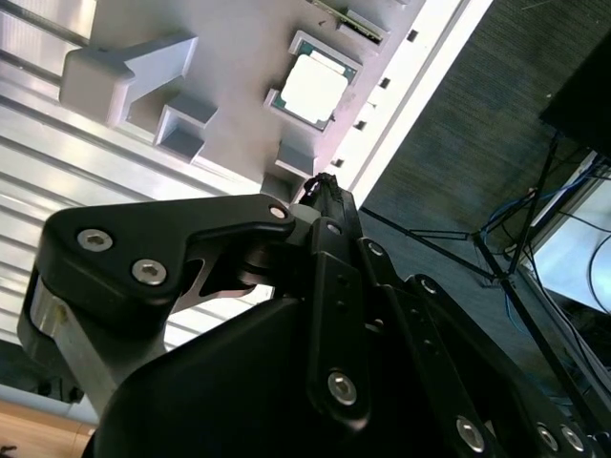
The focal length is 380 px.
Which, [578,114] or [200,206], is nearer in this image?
[200,206]

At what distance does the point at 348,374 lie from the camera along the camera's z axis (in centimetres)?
7.0

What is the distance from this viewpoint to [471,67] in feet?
3.52

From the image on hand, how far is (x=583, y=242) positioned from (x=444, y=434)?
1.45 metres

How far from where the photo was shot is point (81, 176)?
0.36 metres

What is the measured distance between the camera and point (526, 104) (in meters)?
1.12

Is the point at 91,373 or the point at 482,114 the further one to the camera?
the point at 482,114

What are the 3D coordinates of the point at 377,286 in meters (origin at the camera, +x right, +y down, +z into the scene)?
(0.021, 0.017, 0.106)

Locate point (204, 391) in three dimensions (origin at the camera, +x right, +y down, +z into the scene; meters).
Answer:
(-0.016, 0.027, 0.061)

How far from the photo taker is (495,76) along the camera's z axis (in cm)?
108.3

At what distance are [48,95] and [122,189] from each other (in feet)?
0.33

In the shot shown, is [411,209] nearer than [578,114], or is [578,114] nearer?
[578,114]

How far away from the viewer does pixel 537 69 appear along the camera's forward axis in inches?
41.98

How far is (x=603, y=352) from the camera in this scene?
163.1cm

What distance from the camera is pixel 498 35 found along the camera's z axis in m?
1.03

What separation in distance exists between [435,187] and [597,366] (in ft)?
2.16

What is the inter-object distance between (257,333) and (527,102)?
1301 millimetres

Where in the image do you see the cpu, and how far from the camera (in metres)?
(313, 89), 0.294 metres
